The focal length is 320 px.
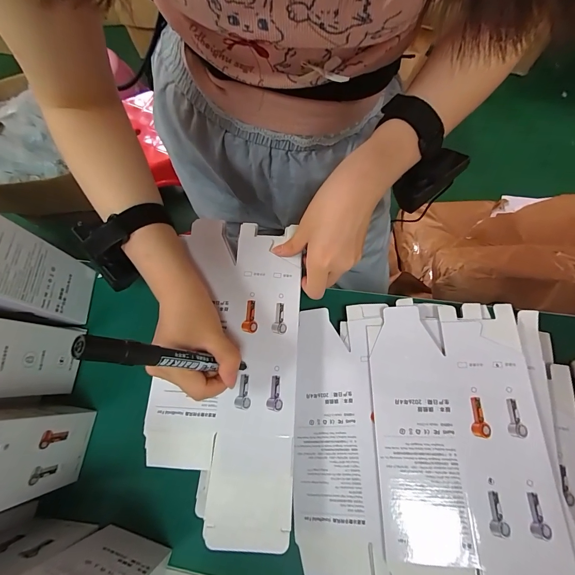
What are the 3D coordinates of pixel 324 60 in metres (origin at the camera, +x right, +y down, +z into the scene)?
(0.031, -0.193, 0.271)

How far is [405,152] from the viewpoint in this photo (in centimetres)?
28.0

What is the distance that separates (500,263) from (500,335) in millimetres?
629

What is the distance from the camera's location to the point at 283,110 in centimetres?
31.1

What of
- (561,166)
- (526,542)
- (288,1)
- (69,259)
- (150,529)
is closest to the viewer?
(288,1)

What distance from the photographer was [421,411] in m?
0.289

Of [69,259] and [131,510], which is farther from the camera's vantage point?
[69,259]

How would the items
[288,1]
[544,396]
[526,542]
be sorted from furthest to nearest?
[544,396], [526,542], [288,1]

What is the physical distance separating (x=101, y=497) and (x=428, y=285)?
91.9 centimetres

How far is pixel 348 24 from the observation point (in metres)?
0.203

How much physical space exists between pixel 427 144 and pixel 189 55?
245 mm

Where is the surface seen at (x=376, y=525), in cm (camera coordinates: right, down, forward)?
(7.5, 20.3, 27.2)

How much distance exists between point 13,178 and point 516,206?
167.1 centimetres

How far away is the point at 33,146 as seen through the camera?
1049 millimetres

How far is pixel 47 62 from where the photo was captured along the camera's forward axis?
0.777 ft

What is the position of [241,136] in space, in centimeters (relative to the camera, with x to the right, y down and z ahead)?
(-5.0, -16.5, 34.8)

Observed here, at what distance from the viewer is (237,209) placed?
1.611 ft

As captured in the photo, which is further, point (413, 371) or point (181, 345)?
point (413, 371)

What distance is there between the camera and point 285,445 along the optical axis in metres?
0.285

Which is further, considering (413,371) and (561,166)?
(561,166)

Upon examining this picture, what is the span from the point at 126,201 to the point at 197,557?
0.350m

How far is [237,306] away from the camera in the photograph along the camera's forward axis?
0.324 meters

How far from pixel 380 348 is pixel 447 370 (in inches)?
2.44
